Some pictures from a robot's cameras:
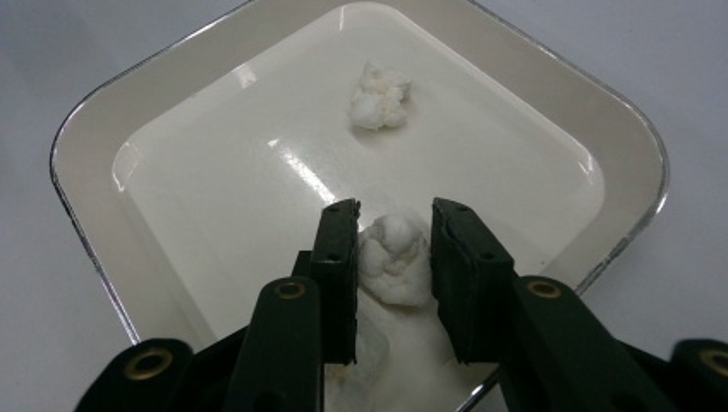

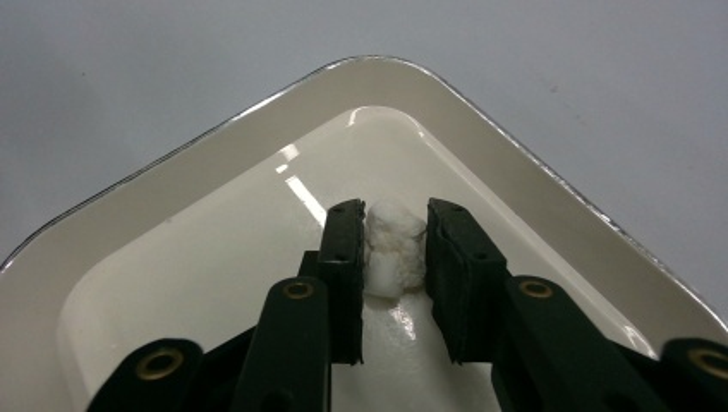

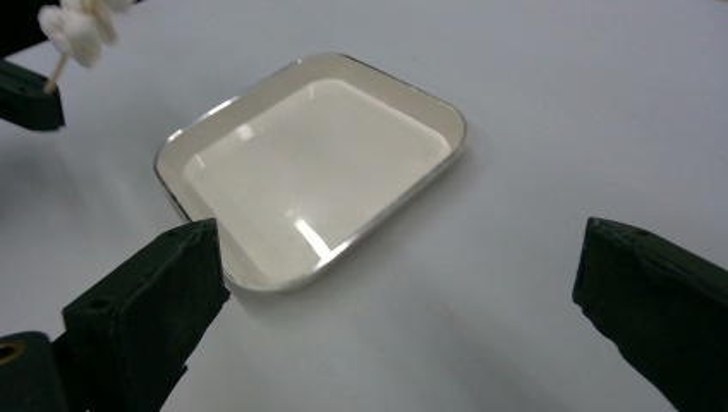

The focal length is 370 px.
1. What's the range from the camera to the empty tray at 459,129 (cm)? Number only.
20.4
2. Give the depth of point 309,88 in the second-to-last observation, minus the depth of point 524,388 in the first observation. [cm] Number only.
6.5
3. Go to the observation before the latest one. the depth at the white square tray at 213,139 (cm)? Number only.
11.8
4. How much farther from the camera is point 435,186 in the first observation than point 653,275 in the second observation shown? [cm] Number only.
2.9
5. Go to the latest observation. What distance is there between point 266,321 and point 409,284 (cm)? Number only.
6.7
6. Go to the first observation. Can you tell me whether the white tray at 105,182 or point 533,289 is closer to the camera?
point 533,289
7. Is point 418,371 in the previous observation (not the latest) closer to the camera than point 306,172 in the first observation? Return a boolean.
true
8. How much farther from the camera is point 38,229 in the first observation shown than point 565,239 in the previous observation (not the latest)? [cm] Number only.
2.0
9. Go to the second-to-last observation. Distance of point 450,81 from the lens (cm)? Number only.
14.8
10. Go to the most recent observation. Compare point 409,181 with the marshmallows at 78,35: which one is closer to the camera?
marshmallows at 78,35
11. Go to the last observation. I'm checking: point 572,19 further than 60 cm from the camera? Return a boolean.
false
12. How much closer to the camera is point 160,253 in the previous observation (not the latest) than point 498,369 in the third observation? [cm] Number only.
2.3
